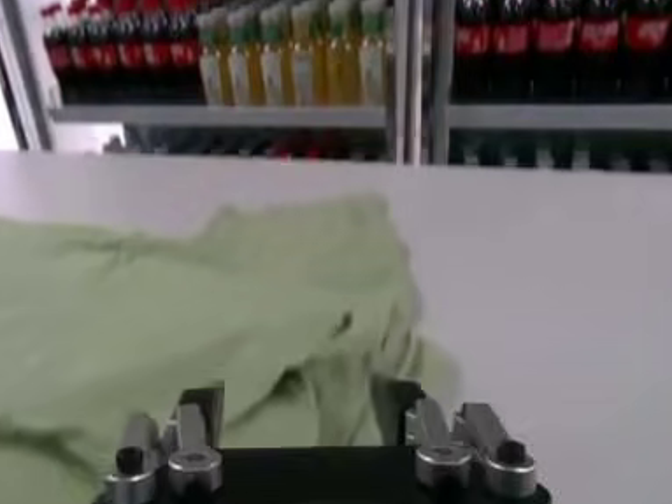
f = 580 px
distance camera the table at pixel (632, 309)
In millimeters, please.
415 mm
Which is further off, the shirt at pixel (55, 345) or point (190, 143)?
point (190, 143)
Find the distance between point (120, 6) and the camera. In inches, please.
52.5 in
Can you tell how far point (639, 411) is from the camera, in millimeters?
331 mm
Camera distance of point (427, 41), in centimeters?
101.6 cm
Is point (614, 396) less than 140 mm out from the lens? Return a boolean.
false
